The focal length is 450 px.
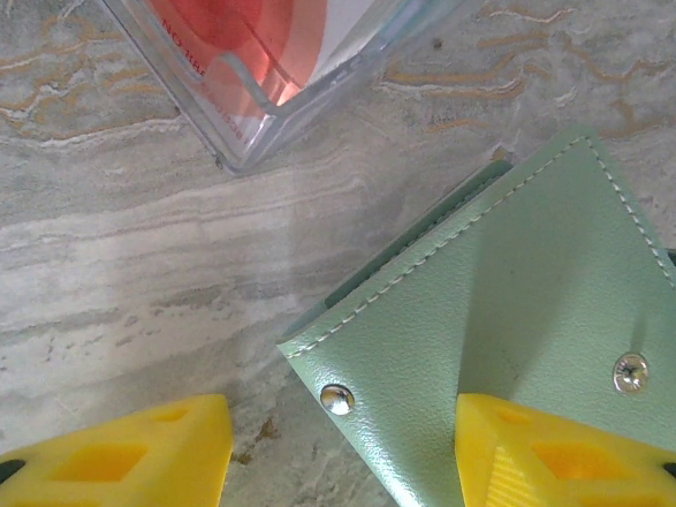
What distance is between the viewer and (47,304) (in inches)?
3.39

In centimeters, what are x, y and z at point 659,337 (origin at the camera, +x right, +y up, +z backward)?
(7.2, -1.9, -10.2)

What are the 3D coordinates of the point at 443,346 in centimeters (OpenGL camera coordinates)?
(2.1, -1.9, -9.2)

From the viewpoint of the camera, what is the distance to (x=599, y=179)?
0.100m

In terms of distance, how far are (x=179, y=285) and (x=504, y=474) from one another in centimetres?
6.8

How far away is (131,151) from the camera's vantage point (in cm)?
9.1

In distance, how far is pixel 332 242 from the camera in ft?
0.336

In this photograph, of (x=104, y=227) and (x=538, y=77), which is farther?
(x=538, y=77)

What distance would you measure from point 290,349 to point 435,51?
8.0 centimetres

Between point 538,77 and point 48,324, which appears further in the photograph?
point 538,77

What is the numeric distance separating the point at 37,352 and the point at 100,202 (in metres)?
0.031

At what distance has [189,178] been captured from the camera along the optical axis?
0.094 meters

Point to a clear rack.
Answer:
[235,144]

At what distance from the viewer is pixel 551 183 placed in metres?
0.097

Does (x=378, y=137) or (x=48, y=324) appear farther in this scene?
(x=378, y=137)

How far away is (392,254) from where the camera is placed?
106 millimetres

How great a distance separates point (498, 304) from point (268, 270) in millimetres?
49

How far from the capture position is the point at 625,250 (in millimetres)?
101
